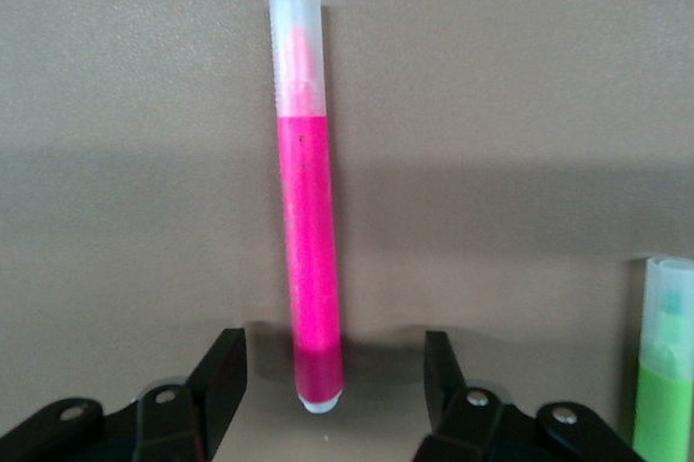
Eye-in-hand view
After a quarter turn clockwise of the image, which of the magenta pen at [310, 256] or the green pen at [668, 363] lies closer to the right edge?

the magenta pen

Would sliding the magenta pen at [310, 256] rightward in the image start closing the horizontal gap to the green pen at [668, 363]?

yes

